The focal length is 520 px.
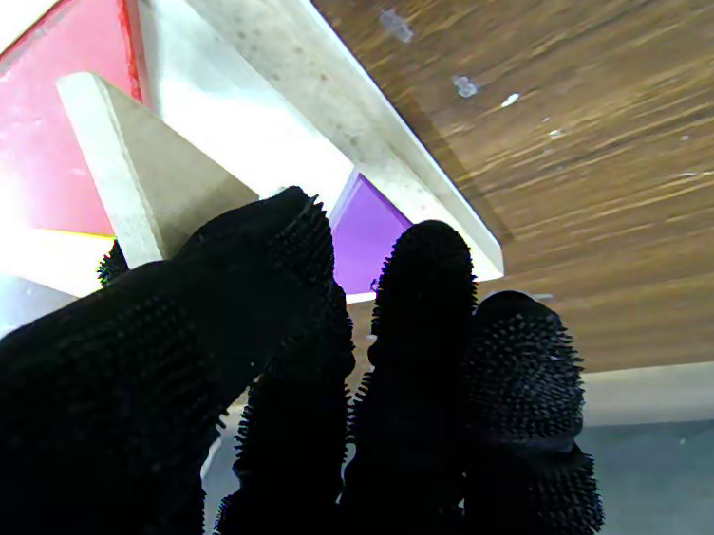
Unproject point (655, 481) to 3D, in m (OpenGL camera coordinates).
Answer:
(0.179, -0.131, -0.343)

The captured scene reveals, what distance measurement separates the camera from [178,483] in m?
0.061

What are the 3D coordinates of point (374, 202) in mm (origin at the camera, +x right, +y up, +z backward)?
(4, 17, -139)

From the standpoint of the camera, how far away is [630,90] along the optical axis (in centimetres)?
11.8

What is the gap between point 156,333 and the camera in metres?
0.062

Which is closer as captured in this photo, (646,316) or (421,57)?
(421,57)

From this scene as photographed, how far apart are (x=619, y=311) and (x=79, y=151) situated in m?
0.227

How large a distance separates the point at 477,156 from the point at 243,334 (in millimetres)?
88

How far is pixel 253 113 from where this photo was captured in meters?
0.108

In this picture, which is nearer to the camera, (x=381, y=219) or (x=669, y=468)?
(x=381, y=219)

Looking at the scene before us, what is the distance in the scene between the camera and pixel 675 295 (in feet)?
0.747

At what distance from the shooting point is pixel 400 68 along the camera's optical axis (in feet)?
0.363

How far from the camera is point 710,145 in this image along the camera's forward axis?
135 millimetres

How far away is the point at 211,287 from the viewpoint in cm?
7.2

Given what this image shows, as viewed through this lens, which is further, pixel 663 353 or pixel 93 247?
pixel 663 353

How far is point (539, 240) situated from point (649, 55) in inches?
3.21

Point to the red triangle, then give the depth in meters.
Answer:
[28,125], 0.102 meters

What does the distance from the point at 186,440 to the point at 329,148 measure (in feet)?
0.246
